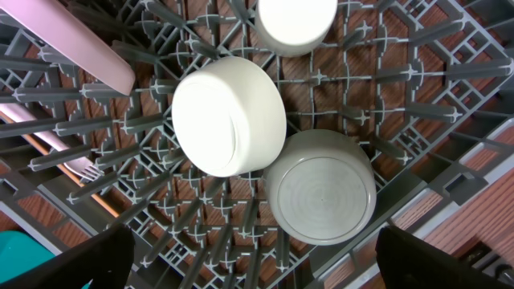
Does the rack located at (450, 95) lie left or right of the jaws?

right

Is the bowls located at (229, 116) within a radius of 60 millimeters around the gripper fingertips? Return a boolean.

false

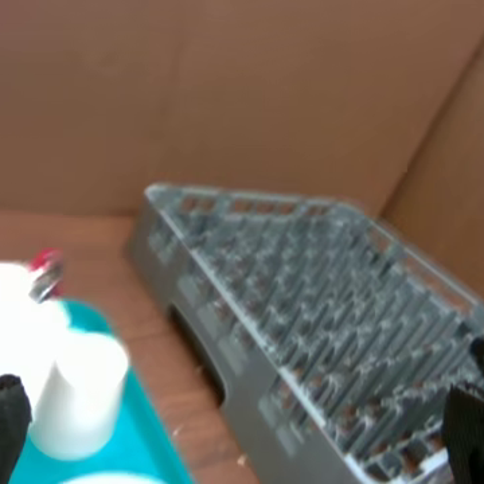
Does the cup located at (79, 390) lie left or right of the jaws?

left

